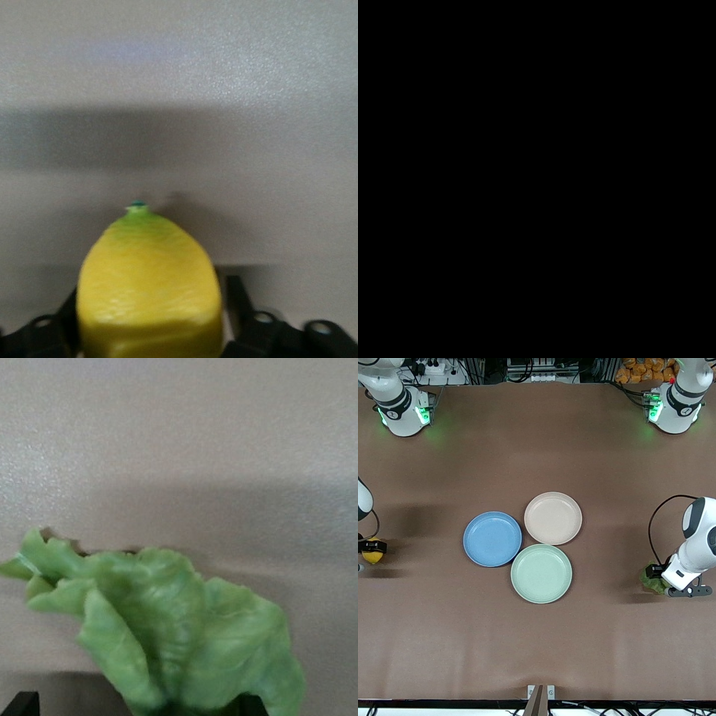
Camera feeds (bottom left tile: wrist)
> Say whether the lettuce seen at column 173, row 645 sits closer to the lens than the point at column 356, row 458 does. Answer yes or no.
Yes
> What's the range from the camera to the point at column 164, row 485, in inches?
About 6.1 in from the camera.
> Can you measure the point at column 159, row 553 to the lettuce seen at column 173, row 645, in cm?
My estimate is 2.9 cm.
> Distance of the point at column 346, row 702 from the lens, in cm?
Close to 16.5 cm.
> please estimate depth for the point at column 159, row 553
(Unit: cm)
It's roughly 13.7 cm from the lens.
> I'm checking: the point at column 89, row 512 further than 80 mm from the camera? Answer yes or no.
Yes
